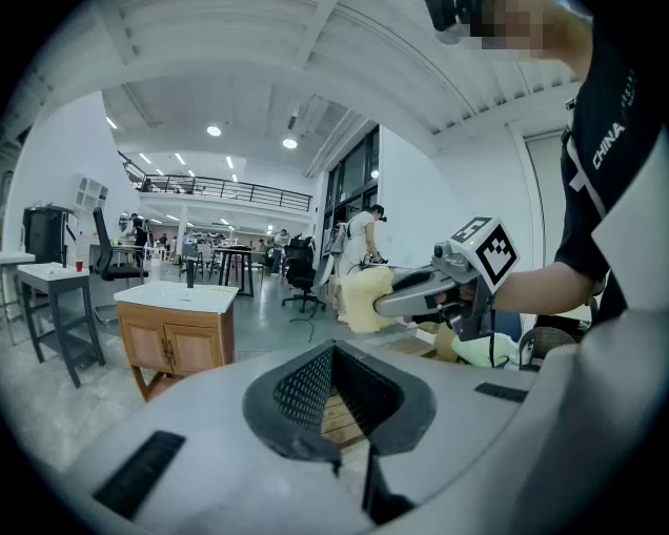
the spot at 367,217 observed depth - 185.7 centimetres.
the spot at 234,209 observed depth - 531.9 centimetres.
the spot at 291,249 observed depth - 259.5 centimetres.
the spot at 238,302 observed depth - 212.0 centimetres.
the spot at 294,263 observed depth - 225.9 centimetres.
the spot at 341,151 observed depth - 463.3 centimetres.
